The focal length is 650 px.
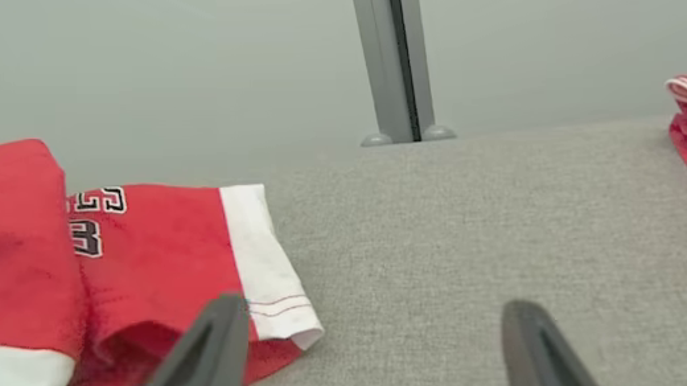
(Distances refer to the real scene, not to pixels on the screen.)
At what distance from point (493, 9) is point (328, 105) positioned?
0.20 m

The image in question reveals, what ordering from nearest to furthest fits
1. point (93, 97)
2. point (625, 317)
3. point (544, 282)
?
point (625, 317) < point (544, 282) < point (93, 97)

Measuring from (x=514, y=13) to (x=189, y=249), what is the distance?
50.1 cm

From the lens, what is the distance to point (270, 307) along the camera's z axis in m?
0.24

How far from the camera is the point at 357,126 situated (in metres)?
0.75

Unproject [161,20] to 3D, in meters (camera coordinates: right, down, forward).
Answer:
(-0.192, -0.182, 0.731)

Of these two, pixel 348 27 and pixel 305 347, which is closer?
pixel 305 347

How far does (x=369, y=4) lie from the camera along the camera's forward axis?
68.7 centimetres

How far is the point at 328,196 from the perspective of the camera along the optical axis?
380mm

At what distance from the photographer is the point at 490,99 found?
0.71m

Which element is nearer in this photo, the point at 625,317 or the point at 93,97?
the point at 625,317

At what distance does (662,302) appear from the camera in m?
0.24

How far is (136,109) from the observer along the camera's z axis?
0.79 metres

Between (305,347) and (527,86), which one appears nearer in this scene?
(305,347)

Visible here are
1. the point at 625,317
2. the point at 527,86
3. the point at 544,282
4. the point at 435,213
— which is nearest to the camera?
the point at 625,317

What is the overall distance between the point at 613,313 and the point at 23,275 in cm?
21.2

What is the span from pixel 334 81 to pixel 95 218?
49.3 cm

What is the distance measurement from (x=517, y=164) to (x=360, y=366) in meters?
0.18

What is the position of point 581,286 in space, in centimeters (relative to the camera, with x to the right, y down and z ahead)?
(9.8, 3.8, 26.0)

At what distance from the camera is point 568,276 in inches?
10.55

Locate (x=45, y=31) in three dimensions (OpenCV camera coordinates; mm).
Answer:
(-330, -178, 766)

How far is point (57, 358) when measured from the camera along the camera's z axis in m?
0.20

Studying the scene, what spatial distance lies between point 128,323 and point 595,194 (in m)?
0.23
